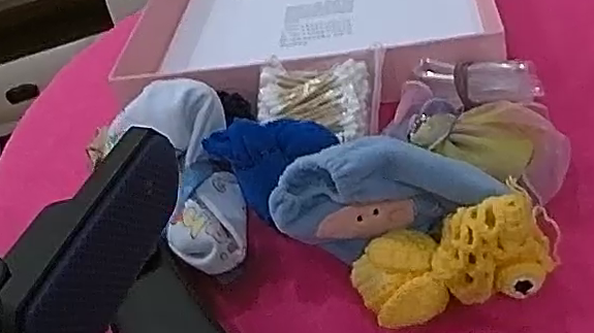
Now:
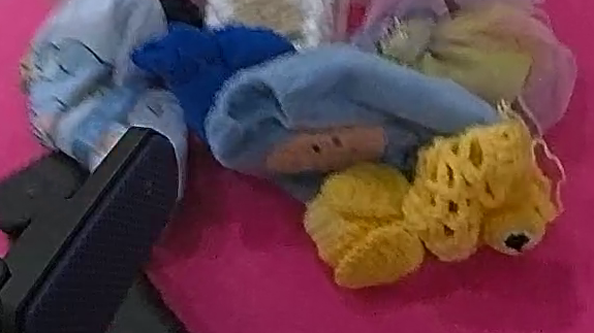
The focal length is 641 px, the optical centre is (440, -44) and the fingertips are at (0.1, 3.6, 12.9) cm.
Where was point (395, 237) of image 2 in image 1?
[426, 285]
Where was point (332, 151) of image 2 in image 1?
[371, 220]
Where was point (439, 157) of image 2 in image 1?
[461, 221]
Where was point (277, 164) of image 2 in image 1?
[326, 231]
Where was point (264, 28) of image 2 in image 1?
[310, 121]
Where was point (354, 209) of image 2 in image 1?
[393, 265]
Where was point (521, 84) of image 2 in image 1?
[524, 164]
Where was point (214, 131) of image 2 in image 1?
[275, 206]
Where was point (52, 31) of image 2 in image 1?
[124, 121]
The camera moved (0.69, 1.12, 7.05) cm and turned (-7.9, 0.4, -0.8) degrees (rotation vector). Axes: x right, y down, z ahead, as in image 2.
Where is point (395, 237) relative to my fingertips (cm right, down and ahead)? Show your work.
Same point in image 1: (426, 285)
Lens distortion: too large to triangulate
Depth by eye: about 23.5 cm
Right of the camera: about -1.8 cm
Down from the camera: about 11.1 cm
Offset = (right, down, depth) - fingertips = (-1.8, 11.1, 23.5) - (0.1, 3.6, 12.9) = (-1.9, 7.5, 10.6) cm
Between the fingers? no
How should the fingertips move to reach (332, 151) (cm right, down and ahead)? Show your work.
Same point in image 1: (371, 220)
Lens distortion: large, but it mostly cancels out here
Without the rotation = (371, 220) rotated by (7.9, -0.4, 0.8) degrees = (367, 121)
Shift in x = 367 - 332 = 35 px
Pixels from centre = 367 - 440 = -73 px
Depth = (focal length * move right - pixels from centre * move ahead) / shift = (641 * 0.69 - (-73) * 7.05) / 35 = (442.29 - (-514.65)) / 35 = 956.94 / 35 = 27.3 cm
Right of the camera: about -4.8 cm
Down from the camera: about 8.7 cm
Offset = (right, down, depth) - fingertips = (-4.8, 8.7, 27.3) - (0.1, 3.6, 12.9) = (-4.9, 5.1, 14.4) cm
Between the fingers? no
